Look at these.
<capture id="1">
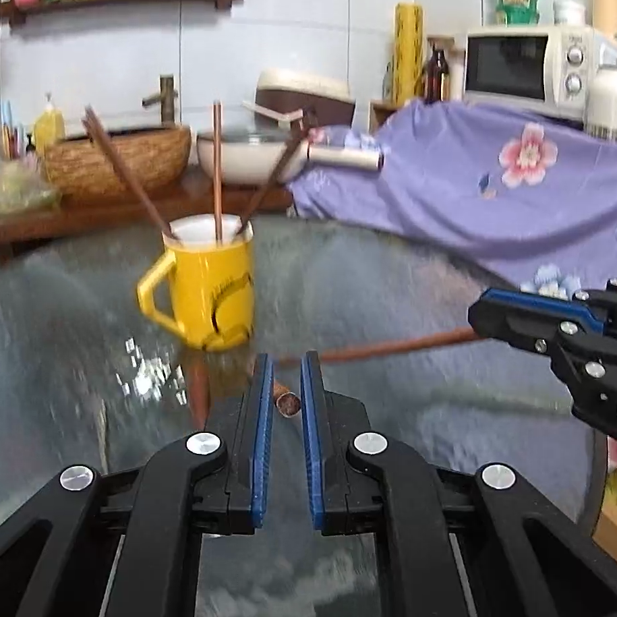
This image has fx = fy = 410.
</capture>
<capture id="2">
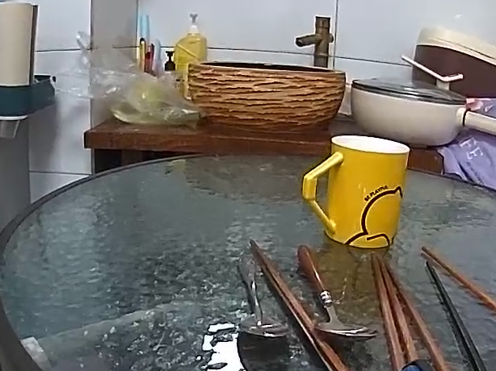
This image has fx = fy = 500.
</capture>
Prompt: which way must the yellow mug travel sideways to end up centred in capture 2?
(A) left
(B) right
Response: A

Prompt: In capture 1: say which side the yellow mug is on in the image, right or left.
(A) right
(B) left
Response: B

